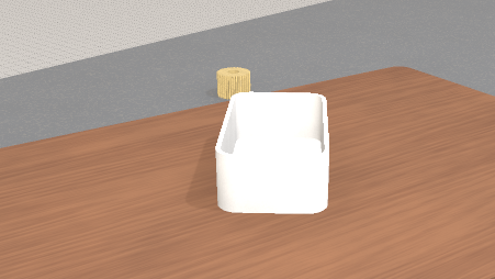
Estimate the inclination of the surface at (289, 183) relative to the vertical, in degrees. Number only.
0
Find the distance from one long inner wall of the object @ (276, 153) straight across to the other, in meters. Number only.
0.058
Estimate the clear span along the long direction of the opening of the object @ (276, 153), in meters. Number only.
0.107
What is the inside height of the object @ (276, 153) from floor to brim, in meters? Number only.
0.032
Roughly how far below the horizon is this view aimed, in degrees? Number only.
22
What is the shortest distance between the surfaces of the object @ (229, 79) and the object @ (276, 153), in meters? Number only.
0.094
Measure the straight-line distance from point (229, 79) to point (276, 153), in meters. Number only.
0.131
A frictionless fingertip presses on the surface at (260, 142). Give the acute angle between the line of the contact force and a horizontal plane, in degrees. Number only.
89
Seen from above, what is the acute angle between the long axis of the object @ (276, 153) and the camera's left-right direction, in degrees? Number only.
85
